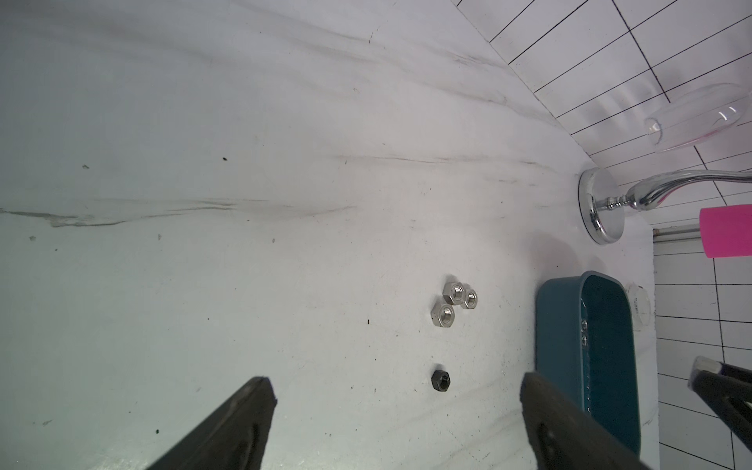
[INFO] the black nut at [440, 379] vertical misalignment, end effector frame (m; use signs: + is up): -0.166
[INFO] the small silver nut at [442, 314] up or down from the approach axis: down
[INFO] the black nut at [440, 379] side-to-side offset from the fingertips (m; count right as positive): 0.059
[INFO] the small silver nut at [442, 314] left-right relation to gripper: right
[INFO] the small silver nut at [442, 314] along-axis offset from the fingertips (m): 0.167
